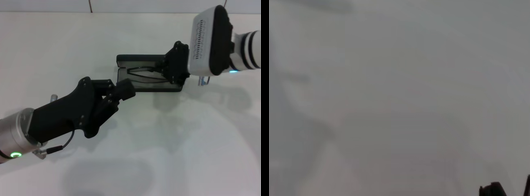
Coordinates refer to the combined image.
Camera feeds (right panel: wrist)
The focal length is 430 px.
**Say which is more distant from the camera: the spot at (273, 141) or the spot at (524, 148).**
spot at (524, 148)

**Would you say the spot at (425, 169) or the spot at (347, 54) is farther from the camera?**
spot at (347, 54)

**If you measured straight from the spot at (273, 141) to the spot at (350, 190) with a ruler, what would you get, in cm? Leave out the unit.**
6.1

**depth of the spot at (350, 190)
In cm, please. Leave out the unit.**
30.2

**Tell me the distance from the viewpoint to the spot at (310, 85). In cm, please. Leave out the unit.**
35.1

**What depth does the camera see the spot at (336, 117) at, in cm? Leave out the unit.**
33.9

